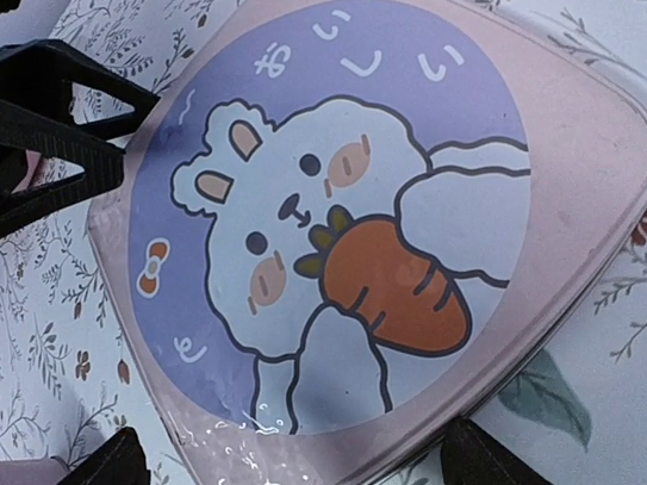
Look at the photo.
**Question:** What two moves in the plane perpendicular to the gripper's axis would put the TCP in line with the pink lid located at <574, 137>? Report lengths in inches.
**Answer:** 3.0 in right / 2.9 in up

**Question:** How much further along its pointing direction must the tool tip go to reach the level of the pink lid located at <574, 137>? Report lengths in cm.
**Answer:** approximately 3.0 cm

